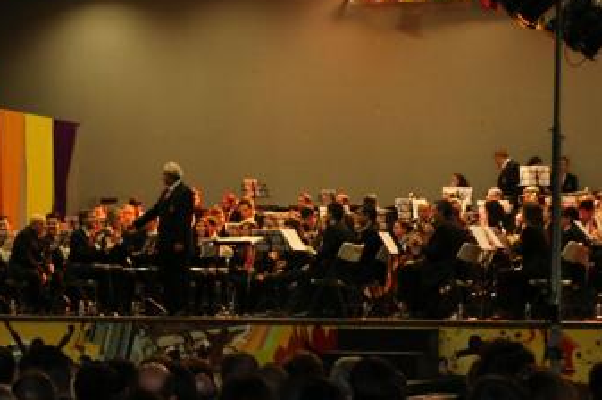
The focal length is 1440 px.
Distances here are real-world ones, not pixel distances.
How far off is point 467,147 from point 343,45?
2.28 meters

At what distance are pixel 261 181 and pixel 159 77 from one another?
227cm

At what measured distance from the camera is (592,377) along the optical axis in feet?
19.2

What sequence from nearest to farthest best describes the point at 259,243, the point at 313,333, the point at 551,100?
the point at 313,333, the point at 259,243, the point at 551,100

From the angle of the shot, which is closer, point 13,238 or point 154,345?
point 154,345

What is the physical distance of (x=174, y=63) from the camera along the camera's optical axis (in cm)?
2107

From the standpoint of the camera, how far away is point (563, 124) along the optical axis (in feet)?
62.3

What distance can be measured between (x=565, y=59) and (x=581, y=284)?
5.75 metres

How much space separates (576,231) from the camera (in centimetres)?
1304

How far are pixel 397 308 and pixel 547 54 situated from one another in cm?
618

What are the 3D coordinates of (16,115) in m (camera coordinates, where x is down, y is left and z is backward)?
(-1.18, 3.95, -19.95)

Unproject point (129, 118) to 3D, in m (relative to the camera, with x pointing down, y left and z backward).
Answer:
(-1.21, 2.55, -21.34)

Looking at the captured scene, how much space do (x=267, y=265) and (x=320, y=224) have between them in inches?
29.6

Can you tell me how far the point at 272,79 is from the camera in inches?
809

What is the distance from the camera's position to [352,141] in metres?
20.1

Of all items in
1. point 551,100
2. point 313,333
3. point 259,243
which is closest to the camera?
point 313,333

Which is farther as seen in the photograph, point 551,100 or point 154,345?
point 551,100

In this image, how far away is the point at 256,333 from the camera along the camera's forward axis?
11405 mm

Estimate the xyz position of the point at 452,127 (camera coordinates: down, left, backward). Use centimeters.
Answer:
(-98, -206, -1958)

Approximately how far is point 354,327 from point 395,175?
8.56 meters

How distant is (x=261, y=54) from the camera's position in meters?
20.6

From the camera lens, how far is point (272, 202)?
20.4 meters
